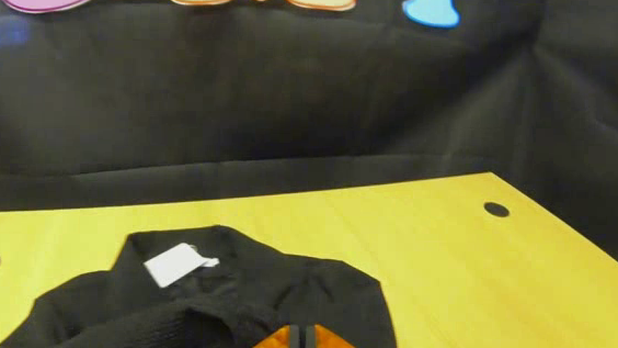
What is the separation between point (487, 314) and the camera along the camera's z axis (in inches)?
12.27

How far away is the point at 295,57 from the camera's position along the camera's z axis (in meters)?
0.583

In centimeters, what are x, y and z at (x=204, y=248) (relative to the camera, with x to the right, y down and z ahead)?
(-11.9, 9.6, 37.3)

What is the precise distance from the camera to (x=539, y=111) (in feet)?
2.267

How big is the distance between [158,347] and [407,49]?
2.166 ft

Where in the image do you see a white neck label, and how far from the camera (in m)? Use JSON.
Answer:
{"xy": [176, 264], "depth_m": 0.344}

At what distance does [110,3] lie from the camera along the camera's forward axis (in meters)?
0.431

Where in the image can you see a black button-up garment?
[122,337]

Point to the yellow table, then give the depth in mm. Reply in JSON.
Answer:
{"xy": [538, 304], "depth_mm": 320}

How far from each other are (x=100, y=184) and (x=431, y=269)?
1.899 feet

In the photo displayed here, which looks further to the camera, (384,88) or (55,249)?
(384,88)

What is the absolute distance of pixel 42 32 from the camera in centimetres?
40.6

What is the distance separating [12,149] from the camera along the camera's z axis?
0.475 meters

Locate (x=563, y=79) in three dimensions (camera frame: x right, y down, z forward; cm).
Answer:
(58.5, -24.7, 61.3)

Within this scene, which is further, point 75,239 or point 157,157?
point 157,157

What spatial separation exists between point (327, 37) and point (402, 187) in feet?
1.079

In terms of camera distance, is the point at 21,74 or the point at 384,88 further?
the point at 384,88

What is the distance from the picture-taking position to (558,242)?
437 mm

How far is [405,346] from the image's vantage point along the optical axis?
276 mm

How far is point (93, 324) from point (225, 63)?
482 mm
